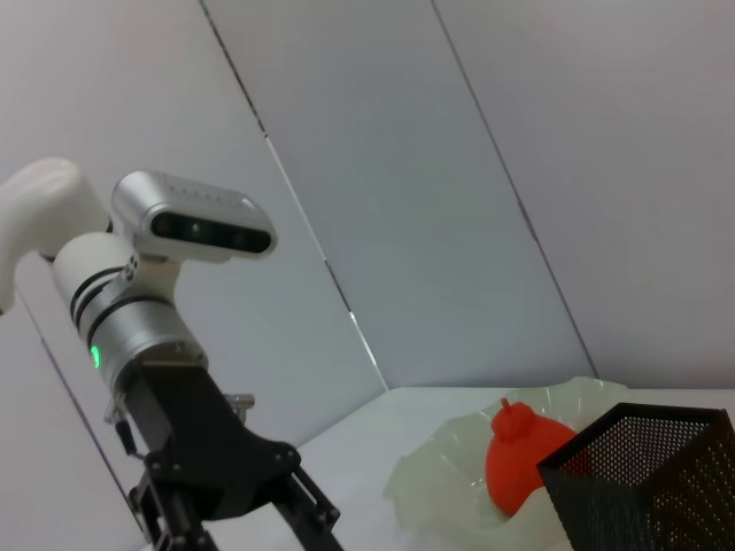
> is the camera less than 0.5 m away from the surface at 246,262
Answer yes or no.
no
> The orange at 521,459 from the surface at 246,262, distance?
577 mm
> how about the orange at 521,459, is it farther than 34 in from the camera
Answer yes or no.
no
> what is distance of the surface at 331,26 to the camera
846 mm
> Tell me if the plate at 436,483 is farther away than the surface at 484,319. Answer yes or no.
no
